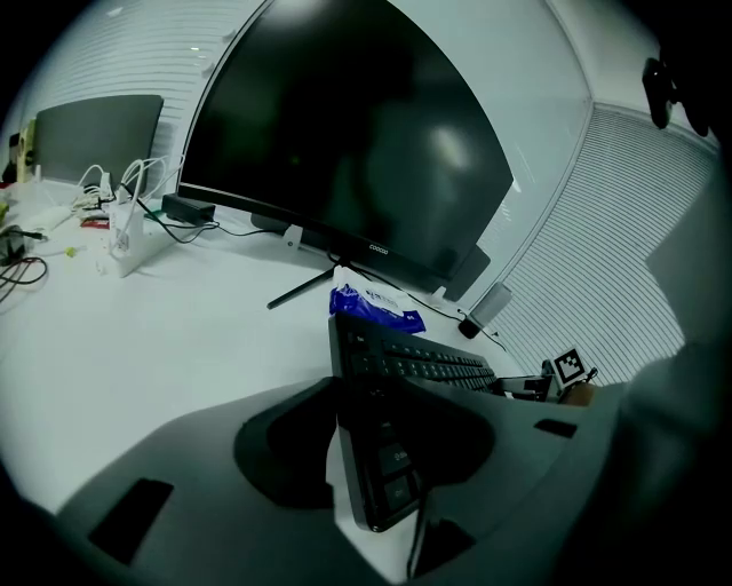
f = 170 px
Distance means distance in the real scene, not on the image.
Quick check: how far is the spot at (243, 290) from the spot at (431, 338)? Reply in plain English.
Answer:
It comes to 40.0 centimeters.
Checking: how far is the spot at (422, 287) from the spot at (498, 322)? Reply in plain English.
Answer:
About 48.4 centimeters apart.
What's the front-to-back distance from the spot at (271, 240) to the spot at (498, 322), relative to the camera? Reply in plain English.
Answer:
Looks like 35.4 centimeters.
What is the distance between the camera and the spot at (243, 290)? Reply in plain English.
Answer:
22.0 centimeters, roughly.
